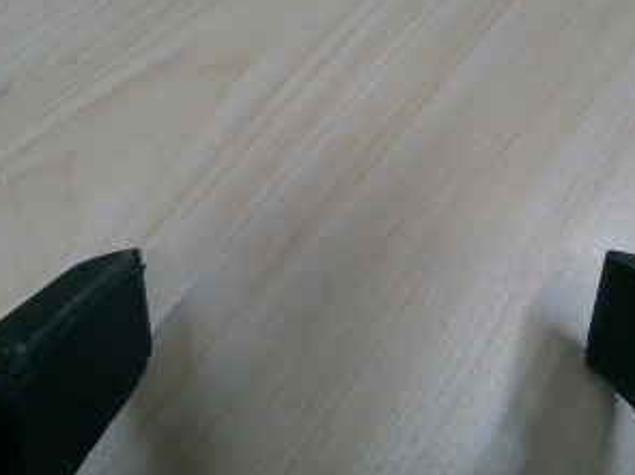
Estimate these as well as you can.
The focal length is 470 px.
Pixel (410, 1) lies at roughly 0.154 m from the camera.
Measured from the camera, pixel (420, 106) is 0.134 m away.
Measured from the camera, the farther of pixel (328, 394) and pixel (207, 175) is pixel (207, 175).
